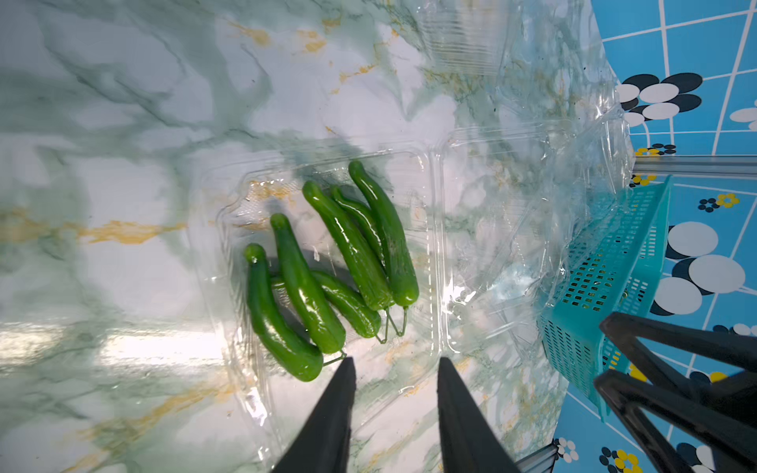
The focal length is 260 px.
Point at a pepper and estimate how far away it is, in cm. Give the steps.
Pixel: (306, 294)
Endpoints: (270, 223), (336, 351)
Size in pixels = √((336 - 270)² + (351 - 223)²) = 144 px
True size ≈ 9.7 cm
Depth = focal length · true size / size in pixels = 260 · 9.7 / 144 = 17.5 cm
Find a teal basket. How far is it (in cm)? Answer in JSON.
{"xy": [611, 283], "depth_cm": 37.4}
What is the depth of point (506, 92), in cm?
30.1
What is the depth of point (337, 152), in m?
0.193
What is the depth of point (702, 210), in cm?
60.8
